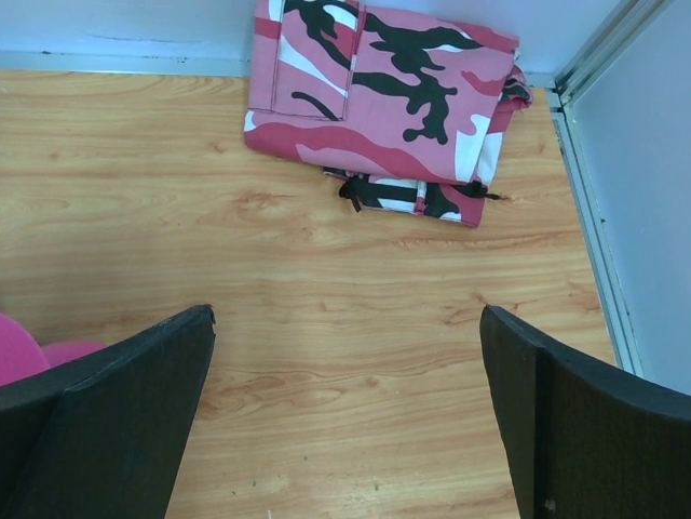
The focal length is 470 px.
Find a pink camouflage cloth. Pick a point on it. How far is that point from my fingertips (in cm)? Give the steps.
Where the fingertips would meet: at (345, 318), depth ≈ 14.9 cm
Pink camouflage cloth: at (389, 87), depth ≈ 44.0 cm
Ahead = object depth - fingertip depth = 44.0 - 14.9 = 29.1 cm
Right of the fingertips ≈ 3.0 cm
Down from the fingertips ≈ -18.0 cm
Straight-line distance = √(ahead² + right² + down²) = √(29.1² + 3.0² + (-18.0)²) = 34.3 cm
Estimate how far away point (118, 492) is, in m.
0.093
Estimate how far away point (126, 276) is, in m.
0.415
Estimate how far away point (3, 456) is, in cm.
6.4
